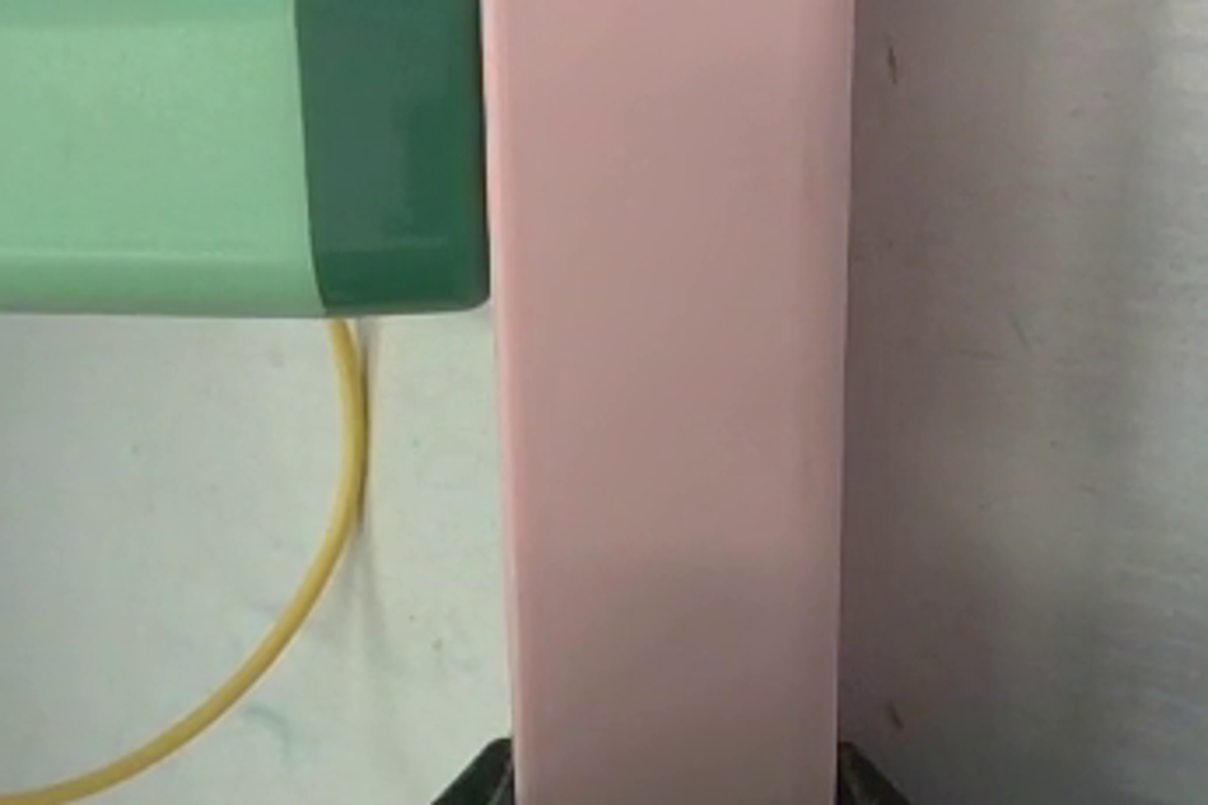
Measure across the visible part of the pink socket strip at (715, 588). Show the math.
Real size ≈ 2.6 cm
Edge pixels: (509, 588), (838, 588)
Size in the image = 838 - 509 = 329 px
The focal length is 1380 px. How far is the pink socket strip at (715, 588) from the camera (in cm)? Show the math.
Depth = focal length × real size / size in the image = 1380 × 2.6 / 329 = 10.9 cm
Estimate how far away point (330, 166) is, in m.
0.100
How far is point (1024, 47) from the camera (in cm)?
11.8
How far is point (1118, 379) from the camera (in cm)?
12.0
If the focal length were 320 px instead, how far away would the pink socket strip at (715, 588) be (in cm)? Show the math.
Depth = focal length × real size / size in the image = 320 × 2.6 / 329 = 2.5 cm
